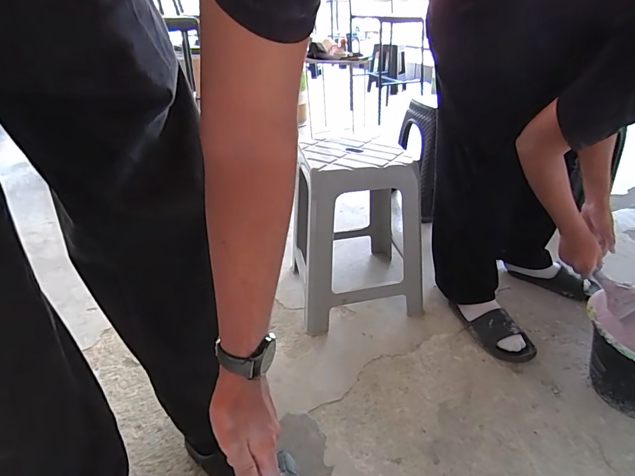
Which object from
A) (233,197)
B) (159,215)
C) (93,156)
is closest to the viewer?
(233,197)

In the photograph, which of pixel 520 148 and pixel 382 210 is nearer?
pixel 520 148

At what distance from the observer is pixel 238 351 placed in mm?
408

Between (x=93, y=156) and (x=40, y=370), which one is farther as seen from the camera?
(x=40, y=370)

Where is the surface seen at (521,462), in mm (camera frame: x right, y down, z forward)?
(419, 462, 734)

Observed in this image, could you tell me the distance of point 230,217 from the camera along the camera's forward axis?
34.9 centimetres

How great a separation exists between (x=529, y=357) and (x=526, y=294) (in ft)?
1.15

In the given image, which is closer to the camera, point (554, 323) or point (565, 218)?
point (565, 218)

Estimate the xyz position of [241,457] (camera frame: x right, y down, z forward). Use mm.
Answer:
(-82, 242, 428)

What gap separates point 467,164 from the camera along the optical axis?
88.9 centimetres

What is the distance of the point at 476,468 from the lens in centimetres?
73.3

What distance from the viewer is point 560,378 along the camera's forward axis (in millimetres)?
902

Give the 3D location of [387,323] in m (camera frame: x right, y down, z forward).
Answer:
(0.207, 0.248, 1.080)

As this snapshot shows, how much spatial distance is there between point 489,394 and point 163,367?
0.73 meters

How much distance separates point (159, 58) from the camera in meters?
0.50

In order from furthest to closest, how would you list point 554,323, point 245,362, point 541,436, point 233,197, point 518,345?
point 554,323 > point 518,345 > point 541,436 > point 245,362 > point 233,197

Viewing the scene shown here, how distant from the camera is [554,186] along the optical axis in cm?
77.7

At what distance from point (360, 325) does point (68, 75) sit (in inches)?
34.30

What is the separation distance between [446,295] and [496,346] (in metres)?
0.22

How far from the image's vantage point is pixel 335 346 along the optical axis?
1.02m

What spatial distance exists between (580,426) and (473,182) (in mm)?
604

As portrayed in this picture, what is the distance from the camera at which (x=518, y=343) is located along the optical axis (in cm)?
95.3

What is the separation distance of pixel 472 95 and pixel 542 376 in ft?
2.39
